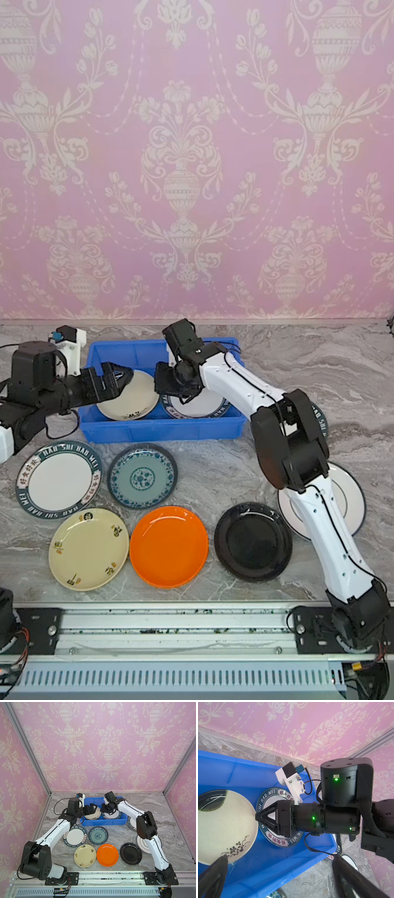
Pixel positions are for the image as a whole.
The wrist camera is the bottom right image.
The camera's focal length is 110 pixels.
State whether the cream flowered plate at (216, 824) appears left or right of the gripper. Left.
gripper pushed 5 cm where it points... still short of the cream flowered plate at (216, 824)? Yes.
